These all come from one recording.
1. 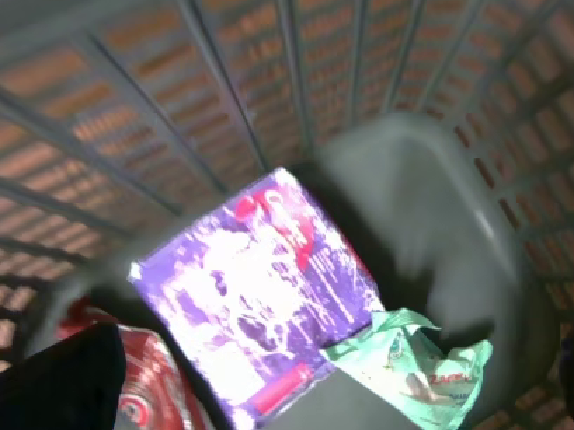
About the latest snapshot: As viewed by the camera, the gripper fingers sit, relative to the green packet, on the left.
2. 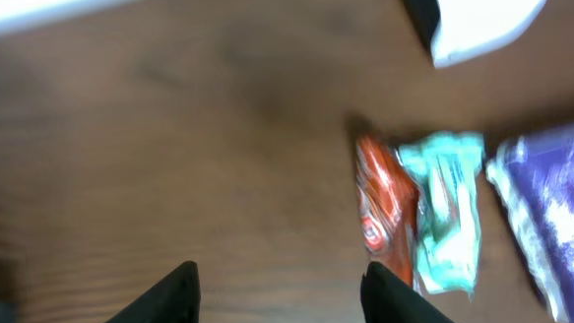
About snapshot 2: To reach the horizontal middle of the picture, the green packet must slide left.
